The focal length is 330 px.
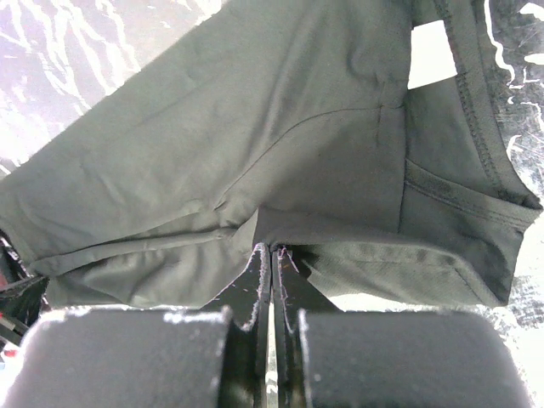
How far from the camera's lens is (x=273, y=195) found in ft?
0.862

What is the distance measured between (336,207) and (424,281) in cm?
7.9

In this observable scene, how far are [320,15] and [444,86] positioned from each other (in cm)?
8.5

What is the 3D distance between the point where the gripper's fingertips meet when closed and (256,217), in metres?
0.115

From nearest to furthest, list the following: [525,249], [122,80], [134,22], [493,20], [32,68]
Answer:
[493,20], [525,249], [134,22], [122,80], [32,68]

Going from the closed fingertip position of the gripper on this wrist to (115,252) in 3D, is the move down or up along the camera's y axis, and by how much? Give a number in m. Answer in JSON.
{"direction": "down", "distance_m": 0.031}

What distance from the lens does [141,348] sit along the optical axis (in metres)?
0.032

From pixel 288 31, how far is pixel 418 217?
0.151 meters

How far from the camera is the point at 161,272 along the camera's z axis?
0.354 m

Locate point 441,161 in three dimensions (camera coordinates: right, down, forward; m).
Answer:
(0.105, -0.030, 0.210)

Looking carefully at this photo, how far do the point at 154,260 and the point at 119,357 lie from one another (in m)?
0.344

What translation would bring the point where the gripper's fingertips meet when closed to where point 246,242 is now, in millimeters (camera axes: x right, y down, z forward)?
(-22, 10, 130)

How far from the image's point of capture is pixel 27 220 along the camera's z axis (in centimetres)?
41.1

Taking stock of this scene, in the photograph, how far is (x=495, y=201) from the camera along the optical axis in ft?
0.654

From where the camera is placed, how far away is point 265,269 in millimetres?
112

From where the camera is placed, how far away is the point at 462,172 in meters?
0.206

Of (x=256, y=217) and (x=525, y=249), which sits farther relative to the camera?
(x=256, y=217)

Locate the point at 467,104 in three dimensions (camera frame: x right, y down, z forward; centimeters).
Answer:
(11.0, -5.9, 18.8)

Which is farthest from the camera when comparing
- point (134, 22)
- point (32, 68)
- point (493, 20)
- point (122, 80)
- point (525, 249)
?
point (32, 68)

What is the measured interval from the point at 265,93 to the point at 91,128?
189 millimetres

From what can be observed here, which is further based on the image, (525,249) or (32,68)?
(32,68)

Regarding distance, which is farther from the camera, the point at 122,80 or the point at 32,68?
the point at 32,68

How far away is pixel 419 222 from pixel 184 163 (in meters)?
0.197

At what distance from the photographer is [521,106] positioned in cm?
17.2

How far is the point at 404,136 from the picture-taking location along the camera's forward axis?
8.47 inches

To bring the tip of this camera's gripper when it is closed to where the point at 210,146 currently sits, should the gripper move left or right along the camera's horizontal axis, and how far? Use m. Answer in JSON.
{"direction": "left", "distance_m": 0.052}

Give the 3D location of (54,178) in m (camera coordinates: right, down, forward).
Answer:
(-0.245, -0.032, 0.365)
